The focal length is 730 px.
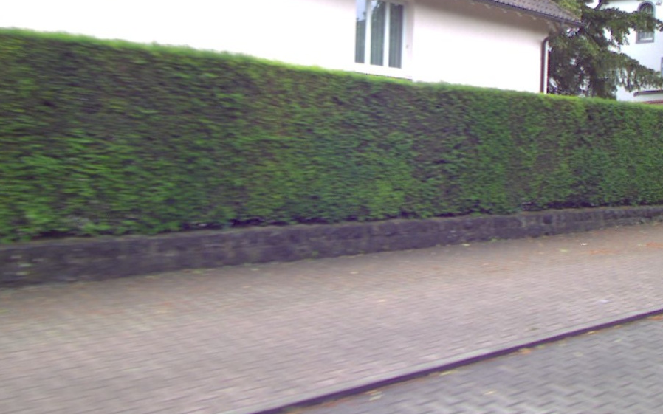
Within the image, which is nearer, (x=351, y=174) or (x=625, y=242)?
(x=351, y=174)

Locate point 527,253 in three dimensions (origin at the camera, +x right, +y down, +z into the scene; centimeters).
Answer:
(245, 56, 909)

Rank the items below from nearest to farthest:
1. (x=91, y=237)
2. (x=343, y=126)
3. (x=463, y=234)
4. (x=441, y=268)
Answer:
(x=91, y=237) → (x=441, y=268) → (x=343, y=126) → (x=463, y=234)

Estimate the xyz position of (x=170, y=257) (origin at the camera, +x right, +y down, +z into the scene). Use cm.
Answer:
(-158, 48, 737)

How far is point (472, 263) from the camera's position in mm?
8253

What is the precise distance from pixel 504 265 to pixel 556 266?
1.86 feet

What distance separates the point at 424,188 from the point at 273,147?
2396 millimetres

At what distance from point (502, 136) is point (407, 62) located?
7.10m

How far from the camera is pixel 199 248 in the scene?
755 centimetres

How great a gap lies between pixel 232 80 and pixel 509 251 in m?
4.04

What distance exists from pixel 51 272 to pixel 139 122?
5.14 feet

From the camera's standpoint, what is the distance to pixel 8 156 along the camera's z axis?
6.51m

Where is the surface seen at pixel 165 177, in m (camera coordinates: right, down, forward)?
(-1.65, -0.29, 7.40)

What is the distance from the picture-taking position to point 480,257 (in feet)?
28.6

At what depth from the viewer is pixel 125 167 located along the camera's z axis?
7141mm

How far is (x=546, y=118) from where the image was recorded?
11.1 metres

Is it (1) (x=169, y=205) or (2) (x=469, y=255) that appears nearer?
(1) (x=169, y=205)

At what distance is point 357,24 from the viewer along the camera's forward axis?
1652cm

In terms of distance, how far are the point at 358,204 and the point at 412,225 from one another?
2.83ft

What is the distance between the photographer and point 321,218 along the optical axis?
8.80 m

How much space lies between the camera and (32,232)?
6775mm

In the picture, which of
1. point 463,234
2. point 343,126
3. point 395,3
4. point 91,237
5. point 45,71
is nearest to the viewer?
point 45,71

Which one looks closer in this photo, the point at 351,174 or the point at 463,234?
the point at 351,174
